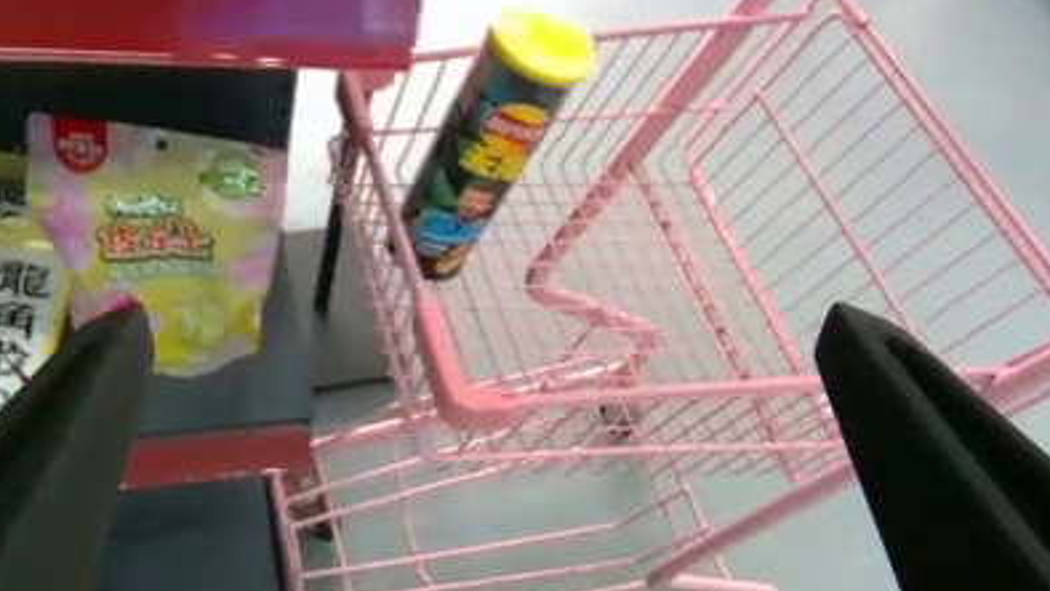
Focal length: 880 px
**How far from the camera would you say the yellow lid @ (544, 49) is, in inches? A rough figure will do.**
About 21 inches

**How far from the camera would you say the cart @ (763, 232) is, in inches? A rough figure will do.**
About 68 inches

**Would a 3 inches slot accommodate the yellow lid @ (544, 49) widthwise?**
Yes

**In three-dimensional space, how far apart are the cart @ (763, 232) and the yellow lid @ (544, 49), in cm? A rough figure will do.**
About 134 centimetres

